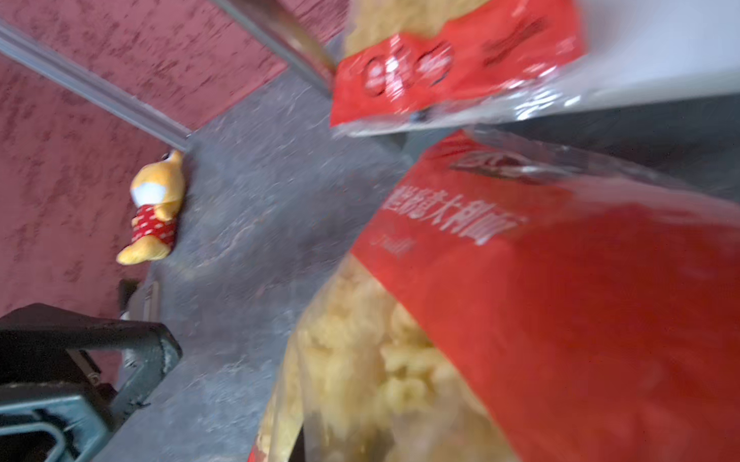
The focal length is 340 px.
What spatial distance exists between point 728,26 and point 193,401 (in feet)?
1.782

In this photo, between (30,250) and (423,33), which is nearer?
(423,33)

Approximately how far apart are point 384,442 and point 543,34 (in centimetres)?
16.6

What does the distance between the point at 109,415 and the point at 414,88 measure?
0.200 meters

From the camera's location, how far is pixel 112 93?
2.200 ft

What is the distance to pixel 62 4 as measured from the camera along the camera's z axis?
1.658 feet

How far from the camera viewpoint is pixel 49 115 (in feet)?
1.966

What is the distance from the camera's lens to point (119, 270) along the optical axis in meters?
0.666

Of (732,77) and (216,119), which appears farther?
(216,119)

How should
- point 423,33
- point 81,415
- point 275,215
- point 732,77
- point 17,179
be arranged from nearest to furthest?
point 81,415, point 732,77, point 423,33, point 275,215, point 17,179

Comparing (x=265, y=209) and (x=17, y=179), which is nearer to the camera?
(x=265, y=209)

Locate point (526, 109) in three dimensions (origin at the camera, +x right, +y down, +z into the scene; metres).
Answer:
(0.075, -0.055, 0.177)

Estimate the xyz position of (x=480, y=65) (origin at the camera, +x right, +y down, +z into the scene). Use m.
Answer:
(0.055, -0.079, 0.182)

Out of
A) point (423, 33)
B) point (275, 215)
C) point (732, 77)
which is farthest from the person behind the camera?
point (275, 215)

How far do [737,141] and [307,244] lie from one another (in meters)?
0.330

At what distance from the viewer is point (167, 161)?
616 millimetres

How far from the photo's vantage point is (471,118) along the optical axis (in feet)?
0.649

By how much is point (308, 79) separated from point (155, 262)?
0.562 m

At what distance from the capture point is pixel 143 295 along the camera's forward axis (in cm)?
56.3

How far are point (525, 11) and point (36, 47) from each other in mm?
821

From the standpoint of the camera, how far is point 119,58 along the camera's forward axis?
600 mm

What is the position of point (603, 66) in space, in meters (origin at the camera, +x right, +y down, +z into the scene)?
(0.119, -0.079, 0.190)

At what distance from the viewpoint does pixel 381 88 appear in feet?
0.745
